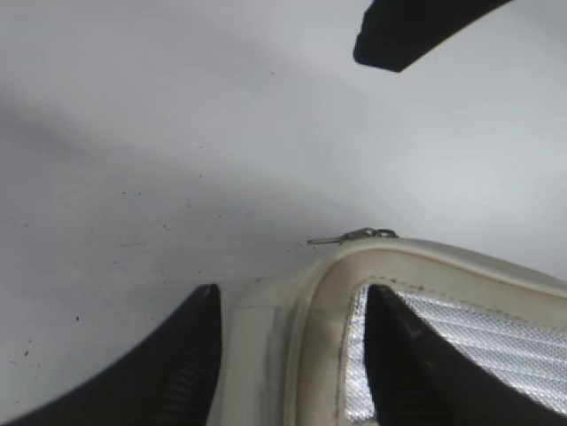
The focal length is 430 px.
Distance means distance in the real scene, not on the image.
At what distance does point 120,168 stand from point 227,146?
0.227 ft

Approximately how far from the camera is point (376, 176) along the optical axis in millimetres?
320

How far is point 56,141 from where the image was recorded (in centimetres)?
26.7

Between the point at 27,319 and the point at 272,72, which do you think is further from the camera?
the point at 272,72

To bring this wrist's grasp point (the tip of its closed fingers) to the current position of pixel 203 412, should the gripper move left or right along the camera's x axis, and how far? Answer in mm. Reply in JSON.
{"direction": "left", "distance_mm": 21}

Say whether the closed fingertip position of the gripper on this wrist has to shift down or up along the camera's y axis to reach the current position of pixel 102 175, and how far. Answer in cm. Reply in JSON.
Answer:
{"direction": "up", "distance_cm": 4.9}

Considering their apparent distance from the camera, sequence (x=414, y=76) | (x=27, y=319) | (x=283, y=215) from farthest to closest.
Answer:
(x=414, y=76) → (x=283, y=215) → (x=27, y=319)

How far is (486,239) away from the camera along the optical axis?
33.1 centimetres

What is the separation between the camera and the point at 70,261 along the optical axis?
255 millimetres

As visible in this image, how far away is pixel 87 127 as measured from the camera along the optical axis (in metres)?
0.274

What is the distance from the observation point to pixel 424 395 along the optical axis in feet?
0.246

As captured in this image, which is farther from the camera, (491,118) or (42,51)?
(491,118)

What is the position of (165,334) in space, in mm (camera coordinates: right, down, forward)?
(-24, 28, 90)

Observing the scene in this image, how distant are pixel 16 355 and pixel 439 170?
300 mm

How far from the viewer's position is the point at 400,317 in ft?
0.317

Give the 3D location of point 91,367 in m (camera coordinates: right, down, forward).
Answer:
(-0.107, 0.095, 0.246)

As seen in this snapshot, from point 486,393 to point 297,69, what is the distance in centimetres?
28.2

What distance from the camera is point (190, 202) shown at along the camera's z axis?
28.1cm

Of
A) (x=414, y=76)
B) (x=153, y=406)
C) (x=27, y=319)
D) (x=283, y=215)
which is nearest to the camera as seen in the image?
(x=153, y=406)

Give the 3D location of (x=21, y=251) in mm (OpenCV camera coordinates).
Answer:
(-149, 30, 250)

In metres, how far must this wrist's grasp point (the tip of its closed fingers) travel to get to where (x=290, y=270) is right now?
0.169

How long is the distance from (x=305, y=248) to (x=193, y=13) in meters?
0.182

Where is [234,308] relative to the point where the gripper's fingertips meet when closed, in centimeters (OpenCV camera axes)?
(-3.4, 3.4, 15.5)

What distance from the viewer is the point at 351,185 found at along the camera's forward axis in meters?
0.313

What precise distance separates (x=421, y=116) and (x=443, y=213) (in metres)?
0.077

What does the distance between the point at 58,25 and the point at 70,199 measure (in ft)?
0.375
